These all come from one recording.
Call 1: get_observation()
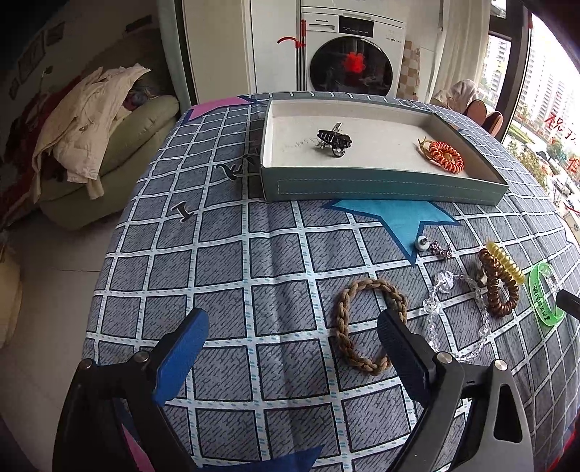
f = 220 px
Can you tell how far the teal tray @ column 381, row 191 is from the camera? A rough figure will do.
18 centimetres.

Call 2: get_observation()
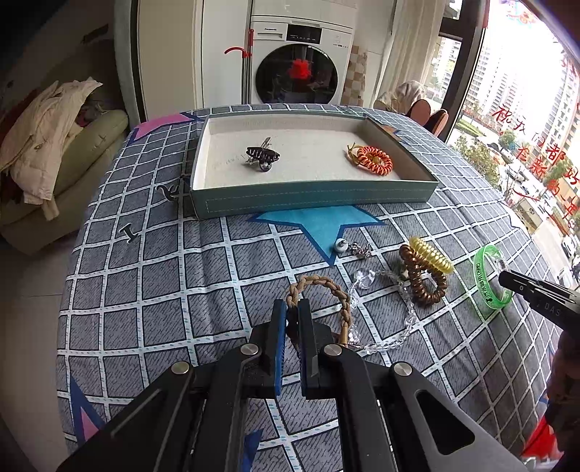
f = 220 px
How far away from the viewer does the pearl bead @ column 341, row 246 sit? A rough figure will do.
19 centimetres.

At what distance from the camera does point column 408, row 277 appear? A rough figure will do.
18 centimetres.

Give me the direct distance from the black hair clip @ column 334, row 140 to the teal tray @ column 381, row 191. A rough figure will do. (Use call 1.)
9 centimetres.

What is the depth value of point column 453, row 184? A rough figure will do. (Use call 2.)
32 centimetres.

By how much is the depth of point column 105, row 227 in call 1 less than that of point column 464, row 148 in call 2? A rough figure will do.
241 centimetres.

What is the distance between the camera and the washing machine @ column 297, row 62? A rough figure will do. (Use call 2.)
95 centimetres.

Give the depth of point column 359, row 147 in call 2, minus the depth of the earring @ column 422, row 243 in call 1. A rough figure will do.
15 centimetres.

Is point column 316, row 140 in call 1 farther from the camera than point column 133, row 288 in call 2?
Yes.

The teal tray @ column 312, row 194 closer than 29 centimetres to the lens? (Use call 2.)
Yes.

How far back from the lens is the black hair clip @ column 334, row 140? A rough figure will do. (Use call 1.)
22 centimetres.

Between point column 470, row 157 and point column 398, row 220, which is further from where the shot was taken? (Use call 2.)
Point column 470, row 157.

